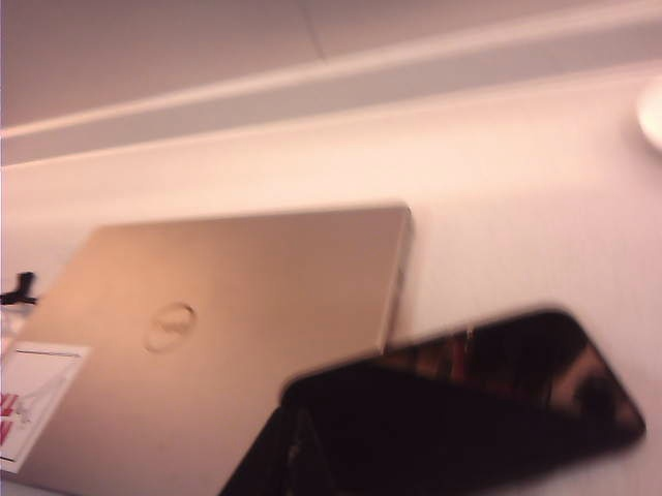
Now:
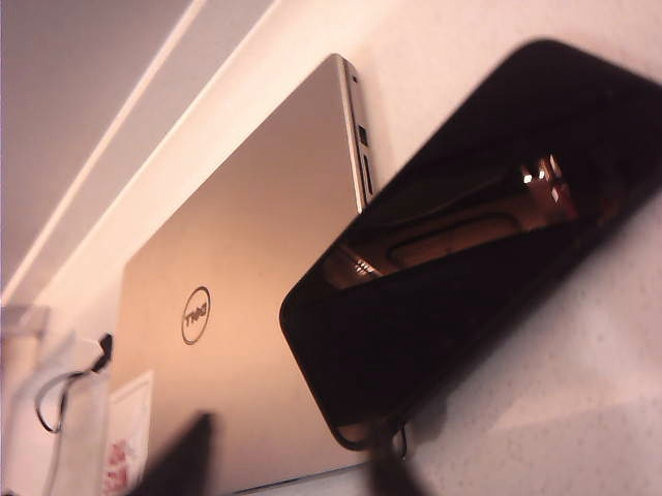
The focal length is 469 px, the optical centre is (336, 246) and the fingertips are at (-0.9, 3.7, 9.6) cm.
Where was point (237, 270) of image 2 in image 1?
[236, 316]
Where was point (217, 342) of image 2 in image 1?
[185, 367]
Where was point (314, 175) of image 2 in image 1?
[349, 286]
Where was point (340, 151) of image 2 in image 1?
[381, 284]
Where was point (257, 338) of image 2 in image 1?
[233, 389]
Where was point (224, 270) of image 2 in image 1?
[224, 307]
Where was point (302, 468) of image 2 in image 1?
out of view
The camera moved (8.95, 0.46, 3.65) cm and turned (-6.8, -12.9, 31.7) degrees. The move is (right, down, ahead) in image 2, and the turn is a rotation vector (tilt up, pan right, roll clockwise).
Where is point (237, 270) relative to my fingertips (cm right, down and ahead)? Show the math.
Same point in image 1: (236, 316)
Lens distortion: small
Corrected for the turn = (236, 316) rotated by (6.8, 12.9, -31.7) degrees = (374, 274)
Disparity in x = 374 - 237 = 137 px
Pixels from centre = 374 - 336 = 38 px
Depth = (focal length * move right - pixels from centre * move ahead) / disparity = (469 * 8.95 - 38 * 3.65) / 137 = (4197.55 - 138.7) / 137 = 4058.85 / 137 = 29.6 cm
Right of the camera = (x - centre x) * depth / focal length = (237 - 336) * 29.6 / 469 = -6.2 cm
Down from the camera = (y - centre y) * depth / focal length = (270 - 246) * 29.6 / 469 = 1.5 cm
Offset = (right, down, depth) - fingertips = (-6.2, 1.5, 29.6) - (-0.9, 3.7, 9.6) = (-5.3, -2.2, 20.0) cm
Between the fingers? no
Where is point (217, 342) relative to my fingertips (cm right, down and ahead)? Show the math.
Same point in image 1: (185, 367)
Lens distortion: small
Corrected for the turn = (185, 367) rotated by (6.8, 12.9, -31.7) degrees = (358, 339)
Disparity in x = 358 - 217 = 141 px
Pixels from centre = 358 - 336 = 22 px
Depth = (focal length * move right - pixels from centre * move ahead) / disparity = (469 * 8.95 - 22 * 3.65) / 141 = (4197.55 - 80.3) / 141 = 4117.25 / 141 = 29.2 cm
Right of the camera = (x - centre x) * depth / focal length = (217 - 336) * 29.2 / 469 = -7.4 cm
Down from the camera = (y - centre y) * depth / focal length = (342 - 246) * 29.2 / 469 = 6.0 cm
Offset = (right, down, depth) - fingertips = (-7.4, 6.0, 29.2) - (-0.9, 3.7, 9.6) = (-6.5, 2.3, 19.6) cm
Between the fingers? no
